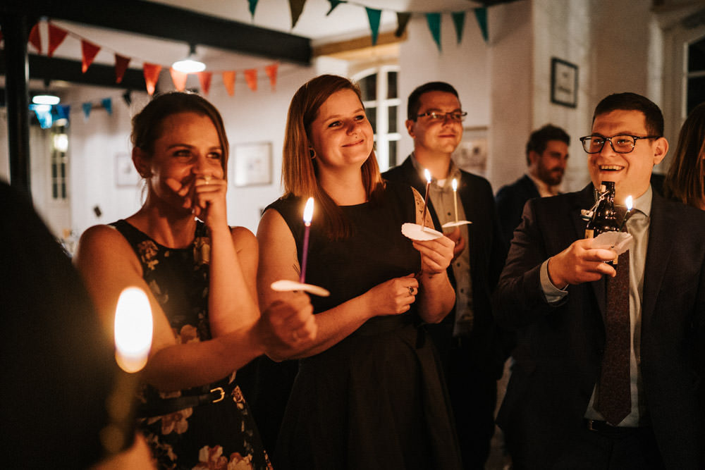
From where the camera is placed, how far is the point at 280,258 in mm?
1550

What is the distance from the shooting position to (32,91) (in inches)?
455

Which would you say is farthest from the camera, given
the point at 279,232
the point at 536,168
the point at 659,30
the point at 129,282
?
the point at 659,30

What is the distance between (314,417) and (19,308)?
1064 mm

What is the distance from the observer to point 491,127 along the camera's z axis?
529cm

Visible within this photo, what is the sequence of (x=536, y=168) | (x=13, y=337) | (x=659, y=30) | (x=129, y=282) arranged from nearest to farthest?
(x=13, y=337), (x=129, y=282), (x=536, y=168), (x=659, y=30)

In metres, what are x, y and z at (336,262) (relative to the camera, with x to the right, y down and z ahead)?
(-0.05, 0.08, 1.62)

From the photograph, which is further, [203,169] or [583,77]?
[583,77]

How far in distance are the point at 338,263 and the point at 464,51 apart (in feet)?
14.8

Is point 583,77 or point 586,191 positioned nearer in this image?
point 586,191

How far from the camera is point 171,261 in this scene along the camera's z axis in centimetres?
126

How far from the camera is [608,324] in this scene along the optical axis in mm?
1643

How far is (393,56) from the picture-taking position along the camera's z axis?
7.30 meters

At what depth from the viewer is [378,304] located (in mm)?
1497

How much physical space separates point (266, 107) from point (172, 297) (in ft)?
24.2

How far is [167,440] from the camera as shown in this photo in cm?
117

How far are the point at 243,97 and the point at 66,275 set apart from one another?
8263 mm

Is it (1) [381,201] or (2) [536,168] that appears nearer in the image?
(1) [381,201]

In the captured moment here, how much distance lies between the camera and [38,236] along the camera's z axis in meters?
0.62

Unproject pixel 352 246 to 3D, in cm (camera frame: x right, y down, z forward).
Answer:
(0, 4, 164)

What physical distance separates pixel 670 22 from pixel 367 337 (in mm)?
5320

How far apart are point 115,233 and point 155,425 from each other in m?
0.42

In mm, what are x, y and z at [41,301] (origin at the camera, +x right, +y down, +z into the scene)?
(-351, 76, 623)
